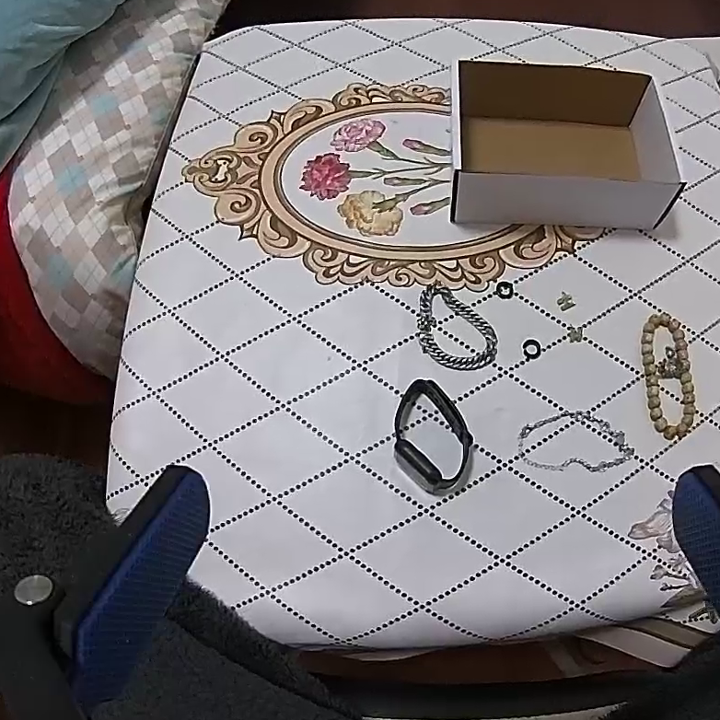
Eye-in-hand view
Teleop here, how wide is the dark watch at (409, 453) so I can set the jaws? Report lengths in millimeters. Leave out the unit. 70
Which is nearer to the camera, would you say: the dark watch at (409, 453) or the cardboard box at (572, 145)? dark watch
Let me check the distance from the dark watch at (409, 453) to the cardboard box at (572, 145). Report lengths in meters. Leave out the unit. 0.306
